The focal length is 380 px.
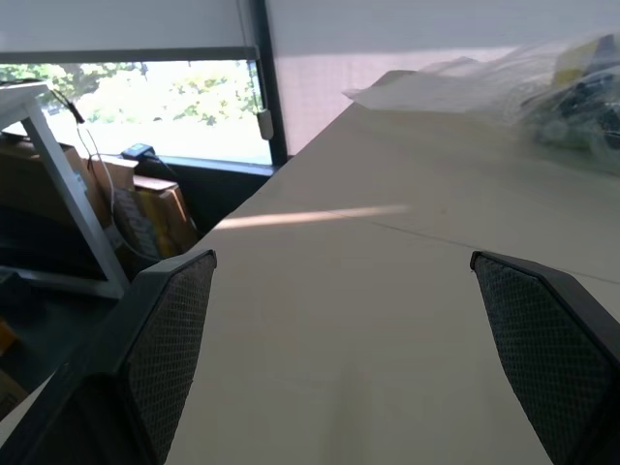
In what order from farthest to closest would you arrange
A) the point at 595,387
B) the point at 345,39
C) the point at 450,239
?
the point at 345,39 → the point at 450,239 → the point at 595,387

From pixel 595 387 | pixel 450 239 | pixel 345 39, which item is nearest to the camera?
pixel 595 387

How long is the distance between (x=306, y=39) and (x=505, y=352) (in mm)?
892

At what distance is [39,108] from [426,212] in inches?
38.05

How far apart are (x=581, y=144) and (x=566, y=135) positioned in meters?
0.017

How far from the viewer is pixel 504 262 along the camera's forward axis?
0.287 feet

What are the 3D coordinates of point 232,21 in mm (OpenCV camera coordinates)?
(-178, -486, 865)

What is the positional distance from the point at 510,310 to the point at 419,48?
0.812 metres

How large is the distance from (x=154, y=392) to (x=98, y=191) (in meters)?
1.300

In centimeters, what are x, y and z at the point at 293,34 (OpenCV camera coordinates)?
(-4.1, -44.8, 85.1)

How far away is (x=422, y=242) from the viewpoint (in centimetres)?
30.7

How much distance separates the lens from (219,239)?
33.6cm

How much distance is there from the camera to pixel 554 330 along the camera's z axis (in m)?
0.069

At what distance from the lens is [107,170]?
112.8 centimetres

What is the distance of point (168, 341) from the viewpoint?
0.232ft

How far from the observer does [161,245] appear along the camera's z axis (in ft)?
4.031

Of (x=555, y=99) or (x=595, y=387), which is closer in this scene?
(x=595, y=387)

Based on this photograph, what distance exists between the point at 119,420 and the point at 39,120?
1100mm

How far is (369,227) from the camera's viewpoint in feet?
1.086

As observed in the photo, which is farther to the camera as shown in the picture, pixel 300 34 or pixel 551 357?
pixel 300 34

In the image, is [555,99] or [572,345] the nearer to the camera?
[572,345]

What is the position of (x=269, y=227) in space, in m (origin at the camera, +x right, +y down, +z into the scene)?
(-0.037, -0.007, 0.346)

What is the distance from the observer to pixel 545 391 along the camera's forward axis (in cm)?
7.2
